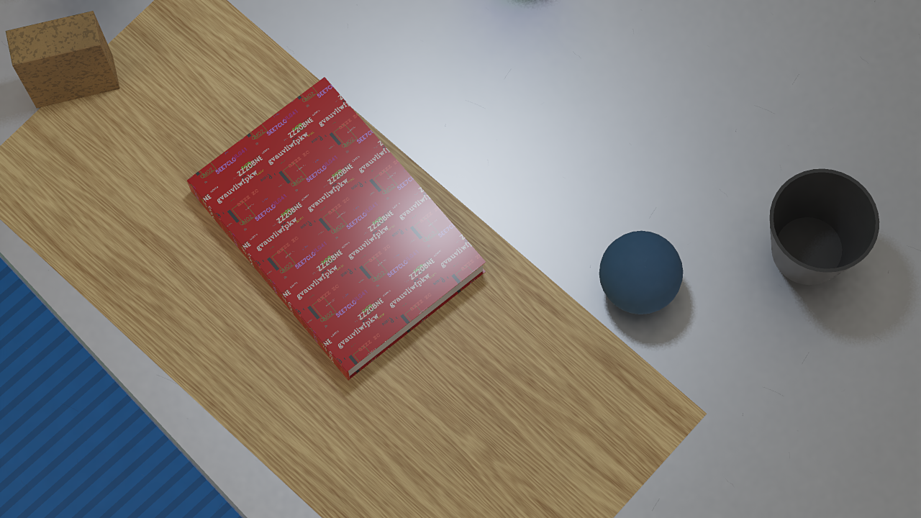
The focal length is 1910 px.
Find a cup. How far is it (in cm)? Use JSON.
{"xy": [821, 225], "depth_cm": 156.6}
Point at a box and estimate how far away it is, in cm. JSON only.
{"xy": [62, 59], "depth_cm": 153.1}
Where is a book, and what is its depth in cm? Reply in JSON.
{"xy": [337, 227], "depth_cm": 154.3}
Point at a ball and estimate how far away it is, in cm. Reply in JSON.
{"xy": [641, 272], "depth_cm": 149.0}
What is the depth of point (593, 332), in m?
1.543
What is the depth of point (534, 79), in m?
1.612
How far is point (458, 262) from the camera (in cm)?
153.4
